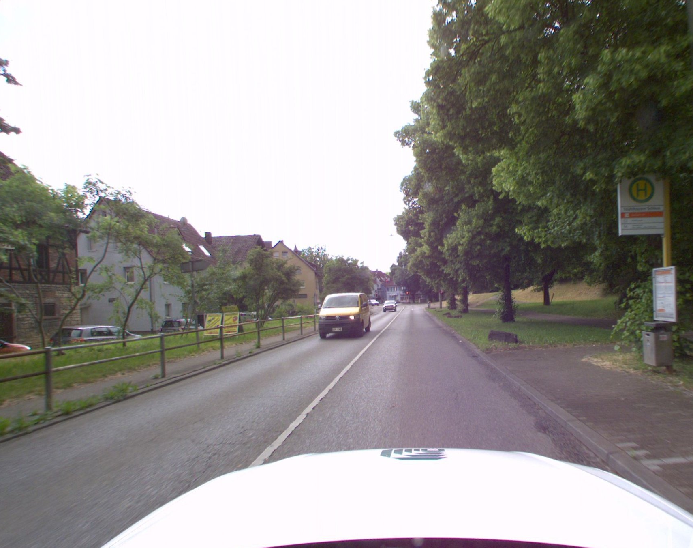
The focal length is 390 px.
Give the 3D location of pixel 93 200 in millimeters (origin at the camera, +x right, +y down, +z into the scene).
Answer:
(-6857, -1942, 12256)

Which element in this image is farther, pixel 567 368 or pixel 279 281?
pixel 279 281

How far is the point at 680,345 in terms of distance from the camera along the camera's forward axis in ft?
21.4

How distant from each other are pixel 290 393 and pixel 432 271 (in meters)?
26.3

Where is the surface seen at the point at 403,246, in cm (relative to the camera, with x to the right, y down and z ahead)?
(464, -213, 3085)

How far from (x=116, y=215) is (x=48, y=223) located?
1.58 m

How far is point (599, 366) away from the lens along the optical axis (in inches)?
272

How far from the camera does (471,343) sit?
39.6 feet

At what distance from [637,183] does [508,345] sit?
5.75 meters

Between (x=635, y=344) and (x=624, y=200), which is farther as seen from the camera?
(x=635, y=344)

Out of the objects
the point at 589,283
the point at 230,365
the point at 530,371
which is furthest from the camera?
the point at 589,283

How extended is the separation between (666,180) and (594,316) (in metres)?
17.3

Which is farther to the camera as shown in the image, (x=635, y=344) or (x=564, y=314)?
(x=564, y=314)

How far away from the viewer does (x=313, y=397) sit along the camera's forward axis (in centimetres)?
643

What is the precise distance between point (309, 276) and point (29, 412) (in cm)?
6539

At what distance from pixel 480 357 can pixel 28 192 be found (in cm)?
1239

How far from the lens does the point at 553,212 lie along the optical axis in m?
9.03

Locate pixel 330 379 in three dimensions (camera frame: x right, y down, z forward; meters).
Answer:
(-0.28, 2.07, 7.87)

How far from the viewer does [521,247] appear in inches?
608

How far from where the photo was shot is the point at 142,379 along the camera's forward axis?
8843 mm

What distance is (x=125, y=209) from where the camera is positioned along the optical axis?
40.6 ft

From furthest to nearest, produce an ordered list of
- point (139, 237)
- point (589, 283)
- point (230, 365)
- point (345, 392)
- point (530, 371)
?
1. point (589, 283)
2. point (139, 237)
3. point (230, 365)
4. point (530, 371)
5. point (345, 392)

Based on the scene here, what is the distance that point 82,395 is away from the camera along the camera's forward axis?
294 inches
